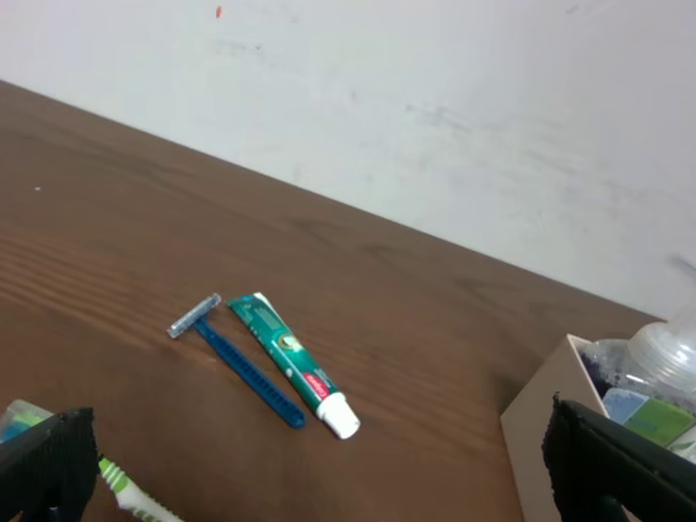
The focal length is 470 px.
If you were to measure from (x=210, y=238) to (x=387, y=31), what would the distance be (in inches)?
11.80

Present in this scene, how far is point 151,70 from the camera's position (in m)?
0.55

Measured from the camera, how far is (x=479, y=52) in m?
0.53

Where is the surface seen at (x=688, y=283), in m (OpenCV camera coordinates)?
(0.449, 0.030, 0.653)

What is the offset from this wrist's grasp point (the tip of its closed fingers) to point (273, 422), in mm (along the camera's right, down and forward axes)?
(-39, 68, 199)

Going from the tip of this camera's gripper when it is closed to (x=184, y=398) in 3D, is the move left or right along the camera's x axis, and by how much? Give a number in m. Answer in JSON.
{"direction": "left", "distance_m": 0.093}

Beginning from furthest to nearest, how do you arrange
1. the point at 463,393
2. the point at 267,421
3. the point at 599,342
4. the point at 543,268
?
the point at 543,268 > the point at 463,393 > the point at 599,342 > the point at 267,421

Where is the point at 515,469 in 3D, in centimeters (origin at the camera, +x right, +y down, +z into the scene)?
(11.4, 14.3, 33.1)

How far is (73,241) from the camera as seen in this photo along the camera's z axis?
14.31 inches

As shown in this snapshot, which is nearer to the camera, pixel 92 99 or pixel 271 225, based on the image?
pixel 271 225

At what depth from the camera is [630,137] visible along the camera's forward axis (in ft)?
1.85

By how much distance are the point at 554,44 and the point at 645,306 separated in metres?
0.38

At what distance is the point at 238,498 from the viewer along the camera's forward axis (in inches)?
9.67

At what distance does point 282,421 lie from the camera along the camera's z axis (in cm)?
29.8

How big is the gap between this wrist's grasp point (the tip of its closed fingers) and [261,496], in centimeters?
18.7

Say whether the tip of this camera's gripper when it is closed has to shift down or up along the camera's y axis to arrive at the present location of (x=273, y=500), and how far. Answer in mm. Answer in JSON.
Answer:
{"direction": "down", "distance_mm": 96}

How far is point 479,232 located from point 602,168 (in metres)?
0.16

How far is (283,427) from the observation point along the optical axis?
0.29 meters

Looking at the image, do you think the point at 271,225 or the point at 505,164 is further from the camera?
the point at 505,164

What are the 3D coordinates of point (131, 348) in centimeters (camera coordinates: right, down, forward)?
(-14.2, 5.8, 29.9)

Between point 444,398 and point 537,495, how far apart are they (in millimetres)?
298

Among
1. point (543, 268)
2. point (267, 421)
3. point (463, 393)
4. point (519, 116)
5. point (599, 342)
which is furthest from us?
point (543, 268)

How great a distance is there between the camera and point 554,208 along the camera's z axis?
0.61 meters

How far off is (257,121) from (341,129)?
0.343ft

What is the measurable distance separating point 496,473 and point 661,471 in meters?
0.30

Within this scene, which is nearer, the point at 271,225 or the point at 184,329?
the point at 184,329

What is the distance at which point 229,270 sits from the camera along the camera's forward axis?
410 millimetres
